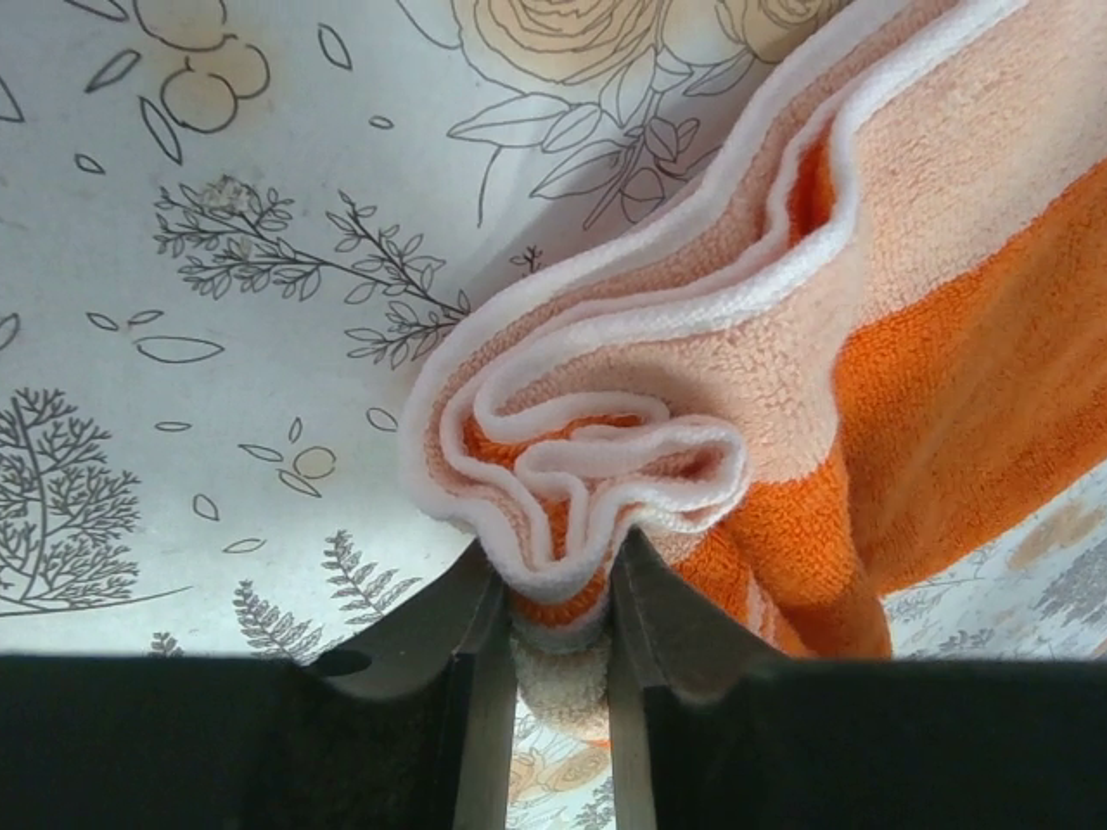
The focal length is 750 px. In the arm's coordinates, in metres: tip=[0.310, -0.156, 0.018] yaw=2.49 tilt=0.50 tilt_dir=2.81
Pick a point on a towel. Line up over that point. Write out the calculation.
Towel: at (978, 246)
Going straight down, the gripper lands at: (530, 472)
Error right in the image ≈ 0.087 m
Error up in the image ≈ 0.044 m
Image right, in the arm's axes = (cos(yaw), sin(yaw)) = (cos(2.49), sin(2.49)) = (-0.795, 0.606)
Image up, in the arm's axes = (-sin(yaw), cos(yaw)) = (-0.606, -0.795)
Move = error right * image right + error up * image up = 0.087 * (-0.795, 0.606) + 0.044 * (-0.606, -0.795) = (-0.096, 0.018) m
Target = tip + move = (0.310, -0.156) + (-0.096, 0.018) = (0.214, -0.138) m
Length of the move = sqrt((-0.096)^2 + 0.018^2) = 0.098 m
Lined up before the move (within 0.02 m)? 0.098 >= 0.02, so no
